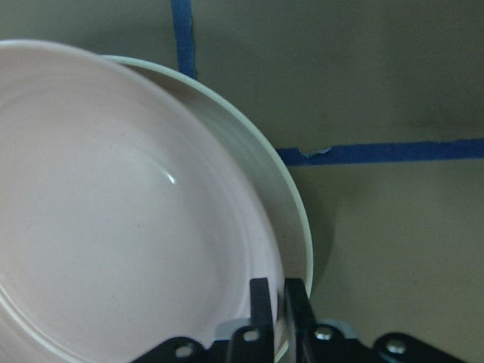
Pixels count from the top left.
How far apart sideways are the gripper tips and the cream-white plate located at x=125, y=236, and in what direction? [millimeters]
Close to 75 mm to the left.
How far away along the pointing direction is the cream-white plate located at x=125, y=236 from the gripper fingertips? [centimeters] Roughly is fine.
4 cm.
